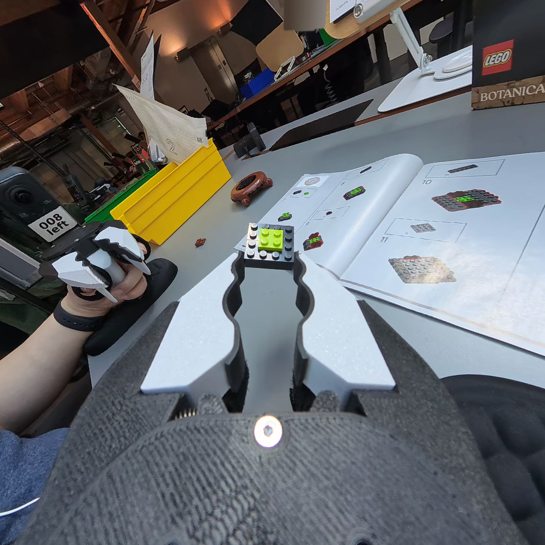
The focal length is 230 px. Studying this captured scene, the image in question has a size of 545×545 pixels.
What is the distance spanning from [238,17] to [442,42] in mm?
1351

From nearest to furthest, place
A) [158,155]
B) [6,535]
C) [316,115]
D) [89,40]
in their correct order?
1. [6,535]
2. [316,115]
3. [158,155]
4. [89,40]

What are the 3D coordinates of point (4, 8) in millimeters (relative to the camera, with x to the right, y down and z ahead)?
(-3660, -3609, 3128)

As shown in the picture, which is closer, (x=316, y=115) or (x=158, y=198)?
(x=158, y=198)

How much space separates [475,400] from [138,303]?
0.393 m

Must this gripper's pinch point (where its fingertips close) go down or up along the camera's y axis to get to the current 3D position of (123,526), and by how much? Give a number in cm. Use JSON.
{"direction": "down", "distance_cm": 5.6}

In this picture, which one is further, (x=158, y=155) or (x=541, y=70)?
(x=158, y=155)

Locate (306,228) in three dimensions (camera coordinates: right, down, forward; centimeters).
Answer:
(4.2, -5.3, 27.7)

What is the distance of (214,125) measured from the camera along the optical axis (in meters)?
2.473

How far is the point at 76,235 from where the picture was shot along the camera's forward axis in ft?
0.927

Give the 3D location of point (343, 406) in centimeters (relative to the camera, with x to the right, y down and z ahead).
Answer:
(2.1, 3.9, 6.7)

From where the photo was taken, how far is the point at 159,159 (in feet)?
3.563

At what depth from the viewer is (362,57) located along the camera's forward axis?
1762 mm

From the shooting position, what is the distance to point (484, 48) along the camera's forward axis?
0.228 meters

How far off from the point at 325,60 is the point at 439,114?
66.49 inches

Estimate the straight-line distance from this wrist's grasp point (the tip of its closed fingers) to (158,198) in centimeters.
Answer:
46.3

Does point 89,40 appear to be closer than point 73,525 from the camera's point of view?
No

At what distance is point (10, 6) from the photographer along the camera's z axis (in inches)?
124.08

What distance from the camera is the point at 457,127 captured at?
0.265 metres

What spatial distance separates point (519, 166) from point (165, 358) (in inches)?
11.30

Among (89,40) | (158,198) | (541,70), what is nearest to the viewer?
(541,70)

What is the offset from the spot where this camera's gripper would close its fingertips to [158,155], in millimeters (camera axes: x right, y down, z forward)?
(-541, -542, 935)

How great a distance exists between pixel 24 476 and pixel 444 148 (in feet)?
1.665

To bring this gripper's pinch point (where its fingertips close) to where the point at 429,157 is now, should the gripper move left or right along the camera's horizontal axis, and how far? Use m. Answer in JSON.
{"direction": "right", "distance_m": 0.177}

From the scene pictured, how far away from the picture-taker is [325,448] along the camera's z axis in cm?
4.8

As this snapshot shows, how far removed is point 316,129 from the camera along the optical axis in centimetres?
53.0
